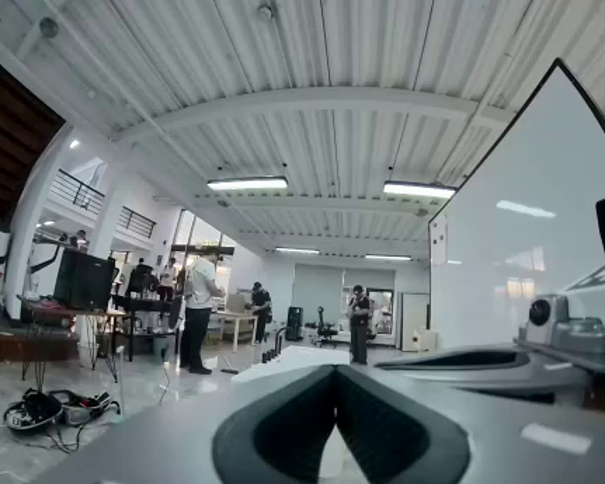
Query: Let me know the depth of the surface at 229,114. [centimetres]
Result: Roughly 175 centimetres from the viewpoint.
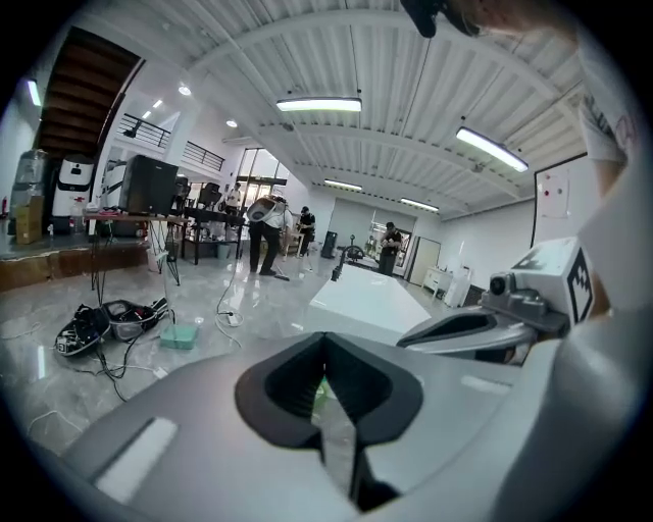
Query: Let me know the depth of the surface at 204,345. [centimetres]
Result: Roughly 78 centimetres from the viewpoint.
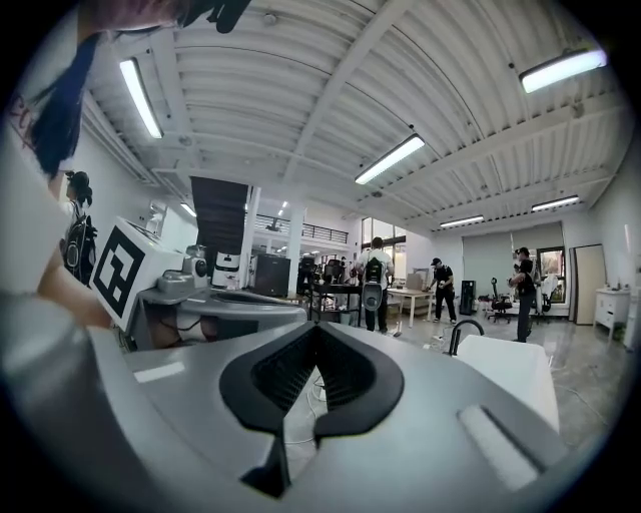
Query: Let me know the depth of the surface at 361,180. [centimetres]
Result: Roughly 201 centimetres from the viewpoint.
